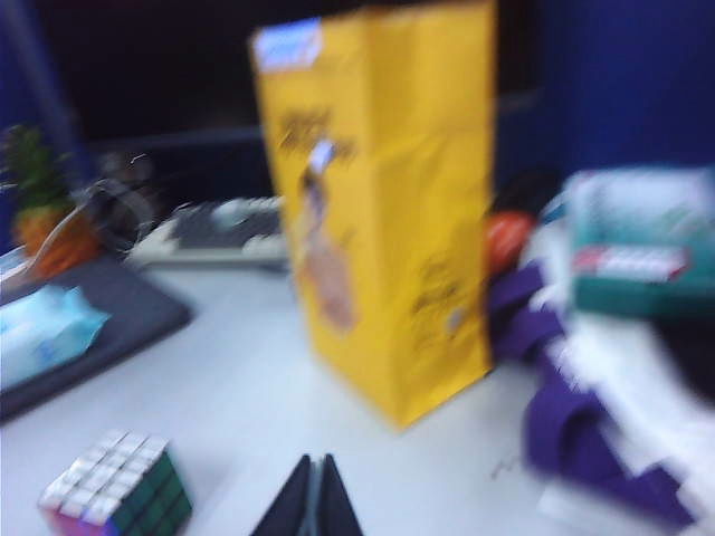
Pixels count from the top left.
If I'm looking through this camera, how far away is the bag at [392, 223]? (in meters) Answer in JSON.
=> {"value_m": 0.33}
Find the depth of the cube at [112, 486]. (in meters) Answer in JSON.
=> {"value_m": 0.31}
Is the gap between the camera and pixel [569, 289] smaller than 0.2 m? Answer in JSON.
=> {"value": false}
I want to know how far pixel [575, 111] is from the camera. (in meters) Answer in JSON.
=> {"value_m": 0.63}
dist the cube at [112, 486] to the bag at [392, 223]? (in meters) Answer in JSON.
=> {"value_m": 0.24}
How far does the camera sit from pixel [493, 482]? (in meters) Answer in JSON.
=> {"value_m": 0.34}
